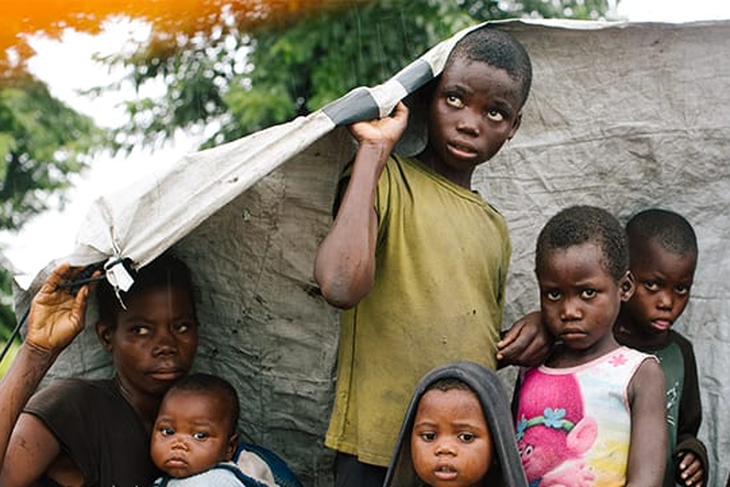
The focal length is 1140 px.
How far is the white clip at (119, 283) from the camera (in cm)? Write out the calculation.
Endpoints: (104, 264), (127, 307)
True size ≈ 10.1 cm
Size in the image = √((127 − 104)² + (307 − 264)²) = 49 px
Depth = focal length × true size ÷ size in the image = 1140 × 10.1 ÷ 49 = 235.0 cm
